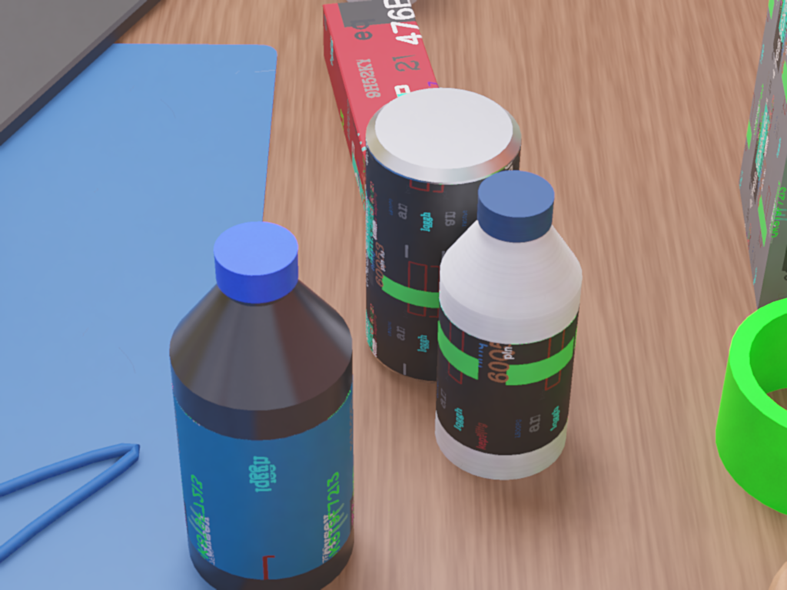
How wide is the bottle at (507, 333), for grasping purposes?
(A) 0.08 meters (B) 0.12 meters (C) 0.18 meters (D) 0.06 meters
D
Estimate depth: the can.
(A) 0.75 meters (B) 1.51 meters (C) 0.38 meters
A
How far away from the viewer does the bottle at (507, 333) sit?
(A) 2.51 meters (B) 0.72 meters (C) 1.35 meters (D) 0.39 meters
B
